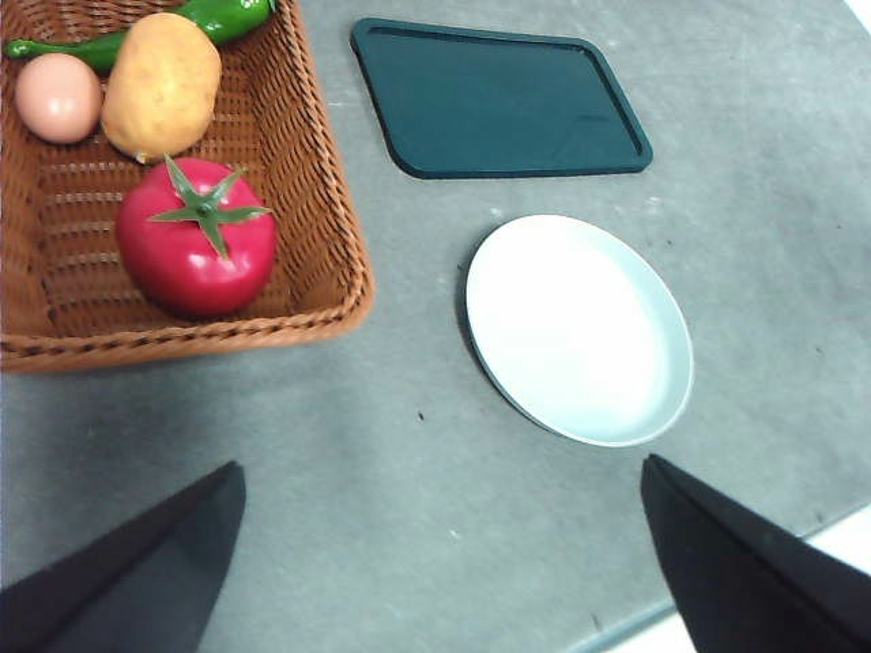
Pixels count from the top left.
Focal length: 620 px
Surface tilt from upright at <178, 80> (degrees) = 62°
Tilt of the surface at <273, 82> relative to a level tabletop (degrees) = 69°
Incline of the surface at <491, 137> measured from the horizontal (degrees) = 1°
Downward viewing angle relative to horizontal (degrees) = 56°
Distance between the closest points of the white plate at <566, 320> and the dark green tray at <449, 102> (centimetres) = 5 centimetres
